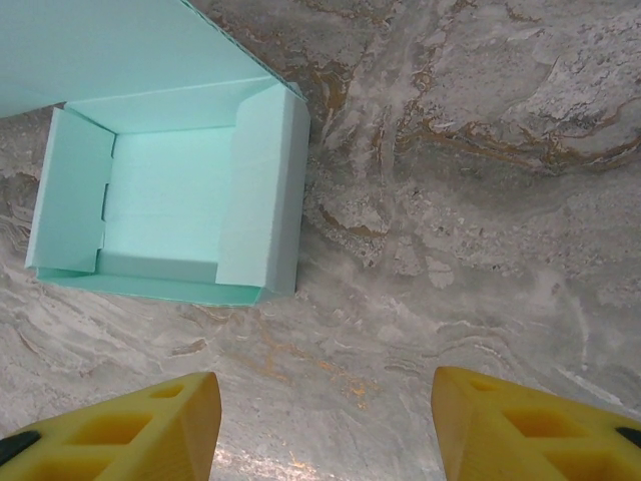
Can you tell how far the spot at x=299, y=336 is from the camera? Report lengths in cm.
20.9 cm

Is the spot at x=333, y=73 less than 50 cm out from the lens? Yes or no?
yes

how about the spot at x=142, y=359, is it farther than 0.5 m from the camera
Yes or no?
no

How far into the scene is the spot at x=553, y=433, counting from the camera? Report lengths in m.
0.071 m

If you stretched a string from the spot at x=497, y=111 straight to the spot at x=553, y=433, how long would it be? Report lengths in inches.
6.4 in

